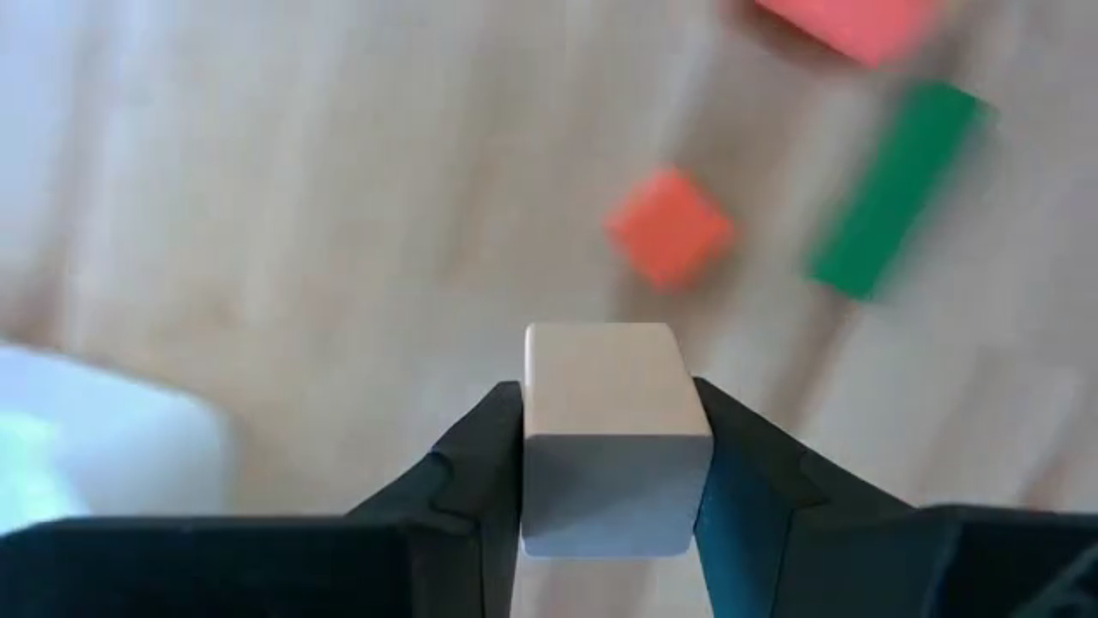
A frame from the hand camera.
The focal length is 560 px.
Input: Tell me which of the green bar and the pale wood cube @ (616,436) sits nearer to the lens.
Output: Looks like the pale wood cube.
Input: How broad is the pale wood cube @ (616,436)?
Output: I'd put it at 2.9 centimetres.
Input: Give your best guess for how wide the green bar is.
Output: Approximately 2.2 centimetres.
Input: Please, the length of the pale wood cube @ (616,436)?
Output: Approximately 4.2 centimetres.
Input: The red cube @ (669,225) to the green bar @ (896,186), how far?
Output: The distance is about 8.0 centimetres.
